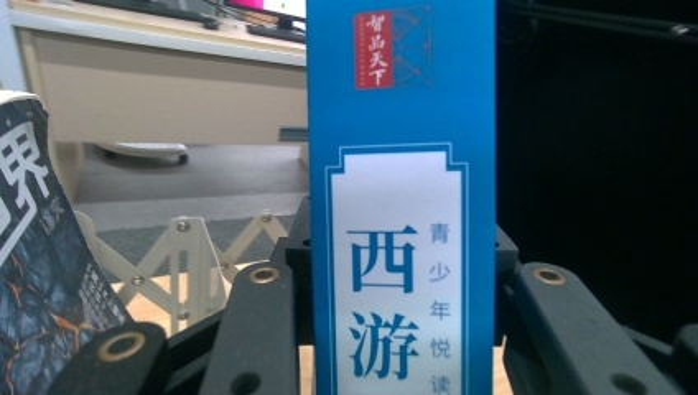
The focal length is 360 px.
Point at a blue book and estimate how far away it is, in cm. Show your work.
Location: (400, 53)
Edge pixels: (311, 197), (494, 197)
Size in pixels = 494 - 311 = 183 px
Real size ~ 3.5 cm
Depth = focal length * real size / size in pixels = 360 * 3.5 / 183 = 6.9 cm
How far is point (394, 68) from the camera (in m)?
0.07
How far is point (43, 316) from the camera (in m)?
0.17
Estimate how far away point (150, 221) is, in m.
1.47
